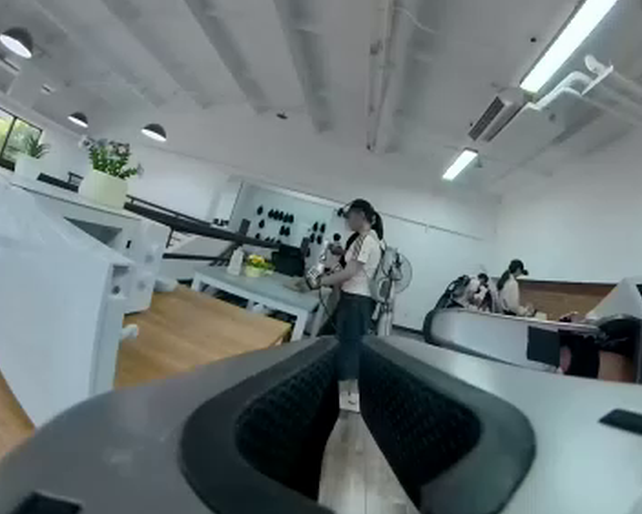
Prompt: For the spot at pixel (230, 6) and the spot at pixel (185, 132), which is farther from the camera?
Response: It's the spot at pixel (185, 132).

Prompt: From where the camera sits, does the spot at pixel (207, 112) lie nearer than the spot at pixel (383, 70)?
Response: no

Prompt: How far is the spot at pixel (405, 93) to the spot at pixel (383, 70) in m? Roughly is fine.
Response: 0.7 m

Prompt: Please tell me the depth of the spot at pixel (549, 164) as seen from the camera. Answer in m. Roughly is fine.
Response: The spot at pixel (549, 164) sits about 3.3 m away.

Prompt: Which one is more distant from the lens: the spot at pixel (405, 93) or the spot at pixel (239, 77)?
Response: The spot at pixel (239, 77).

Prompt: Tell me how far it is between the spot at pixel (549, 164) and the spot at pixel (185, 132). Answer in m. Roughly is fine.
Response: It's about 7.1 m.

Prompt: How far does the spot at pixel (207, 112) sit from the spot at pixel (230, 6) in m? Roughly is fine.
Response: ~3.2 m

